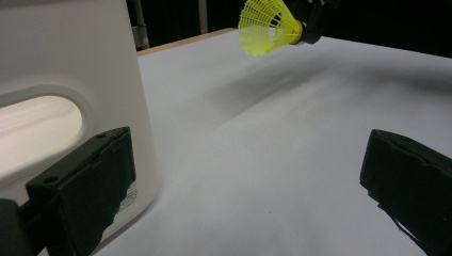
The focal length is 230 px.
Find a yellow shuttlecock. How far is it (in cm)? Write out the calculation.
Pixel: (270, 29)
Opposite edges: (239, 27), (302, 27)
Size in pixels = 302 - 239 = 63 px
Real size ~ 7.2 cm
Distance = focal length * real size / size in pixels = 230 * 7.2 / 63 = 26.3 cm
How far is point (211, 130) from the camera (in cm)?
26.7
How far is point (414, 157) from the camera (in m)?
0.06
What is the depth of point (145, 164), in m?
0.16
